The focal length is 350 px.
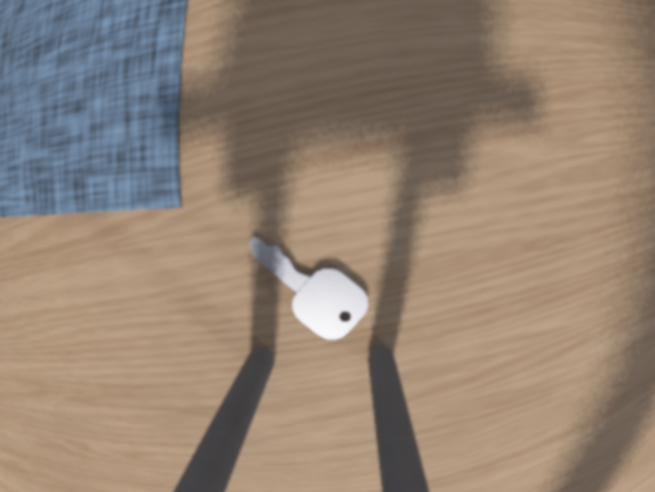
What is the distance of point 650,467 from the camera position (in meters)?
0.124

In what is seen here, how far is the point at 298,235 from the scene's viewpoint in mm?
102

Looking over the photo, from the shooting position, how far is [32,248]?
0.107 metres

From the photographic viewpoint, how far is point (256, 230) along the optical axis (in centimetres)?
10.2

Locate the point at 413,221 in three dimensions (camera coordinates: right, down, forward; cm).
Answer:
(2.5, -0.7, 10.0)

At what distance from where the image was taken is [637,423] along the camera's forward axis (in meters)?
0.115

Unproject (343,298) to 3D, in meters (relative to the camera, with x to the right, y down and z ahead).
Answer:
(0.005, 0.015, 0.101)

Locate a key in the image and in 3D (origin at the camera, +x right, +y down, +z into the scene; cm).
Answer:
(316, 291), at (-0.3, 1.3, 10.1)

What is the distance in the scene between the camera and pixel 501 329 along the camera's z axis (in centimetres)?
10.5

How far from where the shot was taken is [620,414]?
0.114 metres

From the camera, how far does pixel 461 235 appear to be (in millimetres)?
100

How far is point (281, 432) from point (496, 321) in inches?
3.37

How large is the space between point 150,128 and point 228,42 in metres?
0.036
